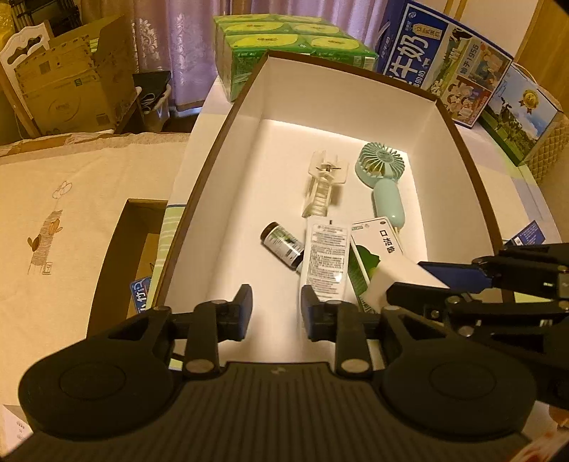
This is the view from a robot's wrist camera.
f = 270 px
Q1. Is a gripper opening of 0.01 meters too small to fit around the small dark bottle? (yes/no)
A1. yes

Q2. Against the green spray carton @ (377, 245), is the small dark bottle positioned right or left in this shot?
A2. left

